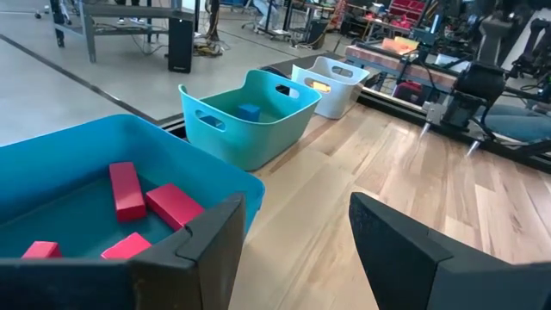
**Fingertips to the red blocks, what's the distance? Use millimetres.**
About 189 mm

